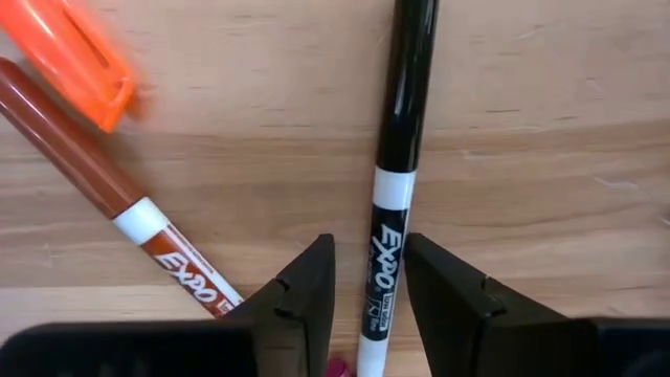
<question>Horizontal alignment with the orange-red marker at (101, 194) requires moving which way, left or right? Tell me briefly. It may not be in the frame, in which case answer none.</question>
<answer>left</answer>
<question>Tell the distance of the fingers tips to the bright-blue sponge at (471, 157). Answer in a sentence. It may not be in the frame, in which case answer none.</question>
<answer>none</answer>
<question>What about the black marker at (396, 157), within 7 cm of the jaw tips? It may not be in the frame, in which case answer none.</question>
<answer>Yes.</answer>
